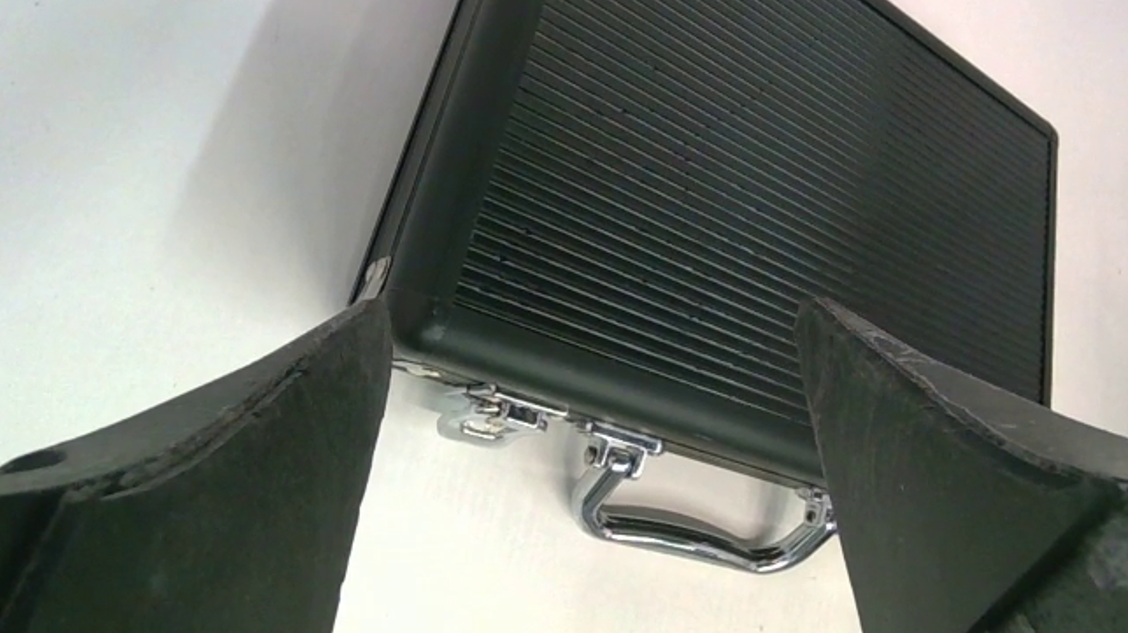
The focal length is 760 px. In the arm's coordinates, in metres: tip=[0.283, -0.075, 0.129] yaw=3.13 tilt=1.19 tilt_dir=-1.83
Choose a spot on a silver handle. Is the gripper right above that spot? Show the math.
Silver handle: at (656, 532)
Spot straight below the gripper: (468, 344)
Gap right in the image ≈ 0.101 m
Gap up in the image ≈ -0.062 m
Image right, in the arm's axes = (cos(yaw), sin(yaw)) = (cos(3.13), sin(3.13)) = (-1.000, 0.012)
Image up, in the arm's axes = (-sin(yaw), cos(yaw)) = (-0.012, -1.000)
Move = gap right × image right + gap up × image up = 0.101 × (-1.000, 0.012) + (-0.062) × (-0.012, -1.000) = (-0.100, 0.063) m
New position = tip + move = (0.283, -0.075) + (-0.100, 0.063) = (0.183, -0.012) m
Distance to move = √((-0.100)² + 0.063²) = 0.118 m
Lined up (within 0.02 m)? 0.118 ≥ 0.02, so no
